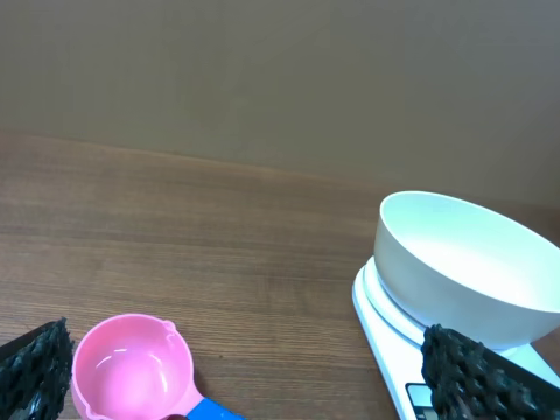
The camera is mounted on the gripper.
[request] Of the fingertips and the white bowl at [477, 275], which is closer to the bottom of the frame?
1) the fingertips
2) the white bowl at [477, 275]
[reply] 1) the fingertips
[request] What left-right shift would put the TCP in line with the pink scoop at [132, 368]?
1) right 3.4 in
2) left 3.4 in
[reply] 2) left 3.4 in
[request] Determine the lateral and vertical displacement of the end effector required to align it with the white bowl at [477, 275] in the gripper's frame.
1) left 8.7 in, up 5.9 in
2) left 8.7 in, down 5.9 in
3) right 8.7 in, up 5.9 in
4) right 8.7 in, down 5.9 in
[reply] 4) right 8.7 in, down 5.9 in
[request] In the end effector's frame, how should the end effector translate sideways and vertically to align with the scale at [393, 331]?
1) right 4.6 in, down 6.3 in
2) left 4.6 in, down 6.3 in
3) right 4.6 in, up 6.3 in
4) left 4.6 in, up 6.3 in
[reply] 1) right 4.6 in, down 6.3 in
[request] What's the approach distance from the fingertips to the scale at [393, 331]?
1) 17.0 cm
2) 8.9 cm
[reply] 1) 17.0 cm
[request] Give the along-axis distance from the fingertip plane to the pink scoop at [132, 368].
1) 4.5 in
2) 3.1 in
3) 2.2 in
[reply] 1) 4.5 in
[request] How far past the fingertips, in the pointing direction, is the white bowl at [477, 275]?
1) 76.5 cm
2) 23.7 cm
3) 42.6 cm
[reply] 2) 23.7 cm
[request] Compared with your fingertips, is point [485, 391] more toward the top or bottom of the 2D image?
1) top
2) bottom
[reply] 2) bottom
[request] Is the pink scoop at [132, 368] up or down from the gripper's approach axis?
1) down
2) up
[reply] 1) down
